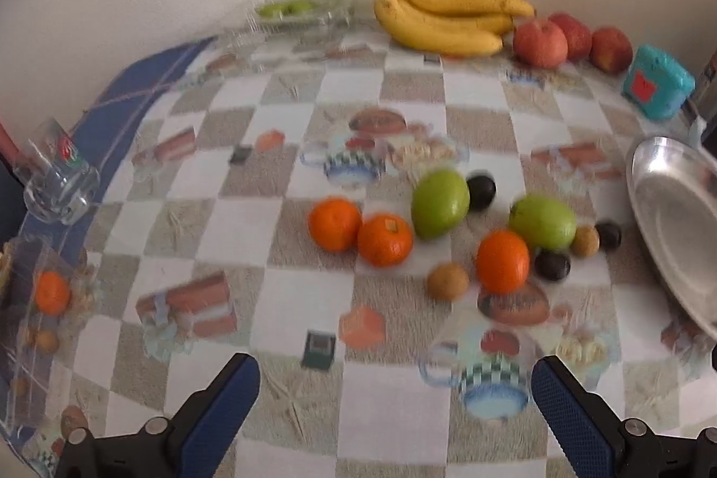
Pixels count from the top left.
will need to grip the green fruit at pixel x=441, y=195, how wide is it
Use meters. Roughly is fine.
Around 0.04 m

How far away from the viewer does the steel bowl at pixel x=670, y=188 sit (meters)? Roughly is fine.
Around 0.26 m

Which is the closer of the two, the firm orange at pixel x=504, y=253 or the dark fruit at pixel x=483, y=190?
The firm orange

